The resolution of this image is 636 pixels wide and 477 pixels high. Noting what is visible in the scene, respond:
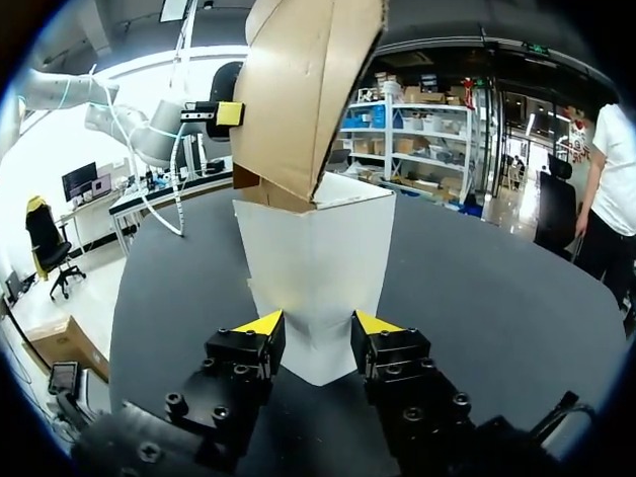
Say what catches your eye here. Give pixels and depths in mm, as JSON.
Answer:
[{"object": "brown box", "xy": [309, 86], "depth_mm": 63}]

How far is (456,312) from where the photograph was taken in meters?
0.182

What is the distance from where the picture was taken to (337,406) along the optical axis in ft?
0.375

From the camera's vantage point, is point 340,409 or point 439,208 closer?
point 340,409

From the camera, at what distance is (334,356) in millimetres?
113

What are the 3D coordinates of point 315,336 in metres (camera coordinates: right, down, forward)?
(-0.001, 0.048, 0.097)

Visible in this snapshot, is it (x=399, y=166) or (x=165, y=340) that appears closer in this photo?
(x=165, y=340)

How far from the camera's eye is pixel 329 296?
0.300 ft

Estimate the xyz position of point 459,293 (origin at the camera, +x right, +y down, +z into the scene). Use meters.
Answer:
(0.168, 0.065, 0.208)

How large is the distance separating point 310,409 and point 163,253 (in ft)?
1.146

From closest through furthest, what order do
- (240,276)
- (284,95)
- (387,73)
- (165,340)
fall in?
1. (284,95)
2. (165,340)
3. (240,276)
4. (387,73)

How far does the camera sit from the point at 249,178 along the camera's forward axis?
0.251 meters

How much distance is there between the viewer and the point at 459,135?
184.3 centimetres

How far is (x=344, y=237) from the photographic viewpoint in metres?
0.084

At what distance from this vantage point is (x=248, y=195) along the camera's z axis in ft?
0.906

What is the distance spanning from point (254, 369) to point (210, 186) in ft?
4.627

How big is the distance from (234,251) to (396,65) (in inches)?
185.70

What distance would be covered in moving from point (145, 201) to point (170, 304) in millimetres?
339
